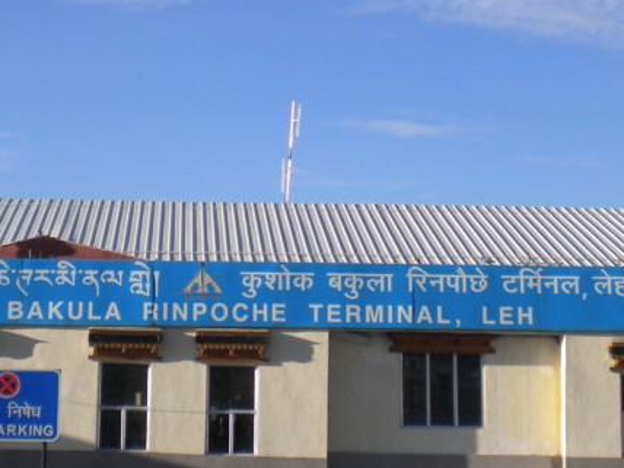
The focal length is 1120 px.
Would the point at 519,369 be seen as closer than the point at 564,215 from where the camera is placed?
Yes

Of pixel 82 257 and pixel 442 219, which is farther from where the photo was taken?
pixel 442 219

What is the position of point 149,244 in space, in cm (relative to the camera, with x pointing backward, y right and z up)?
(-2549, -373, -23)

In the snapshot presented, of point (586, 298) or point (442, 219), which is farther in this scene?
point (442, 219)

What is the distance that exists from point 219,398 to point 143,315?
206cm

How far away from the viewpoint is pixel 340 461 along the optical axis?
69.1 ft

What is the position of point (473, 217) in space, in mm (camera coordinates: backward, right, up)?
(-28318, 3980, 423)

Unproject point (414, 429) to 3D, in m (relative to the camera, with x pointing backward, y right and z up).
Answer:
(-21.23, 1.86, -3.57)

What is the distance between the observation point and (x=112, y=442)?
67.1ft

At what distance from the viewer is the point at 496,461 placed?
21300mm

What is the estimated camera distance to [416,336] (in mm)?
21159

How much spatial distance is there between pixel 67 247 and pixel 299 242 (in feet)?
21.4

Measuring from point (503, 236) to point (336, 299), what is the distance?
7.57 m

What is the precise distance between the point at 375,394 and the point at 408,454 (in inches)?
48.2

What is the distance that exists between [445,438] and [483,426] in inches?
29.5

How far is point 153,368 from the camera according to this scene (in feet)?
66.9

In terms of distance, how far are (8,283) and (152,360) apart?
2.97 metres

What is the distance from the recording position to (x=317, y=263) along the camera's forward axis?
21.4 m

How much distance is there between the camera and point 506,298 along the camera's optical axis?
21.0 metres

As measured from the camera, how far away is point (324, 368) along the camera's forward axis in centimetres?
2048

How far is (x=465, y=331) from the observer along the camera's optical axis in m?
21.2
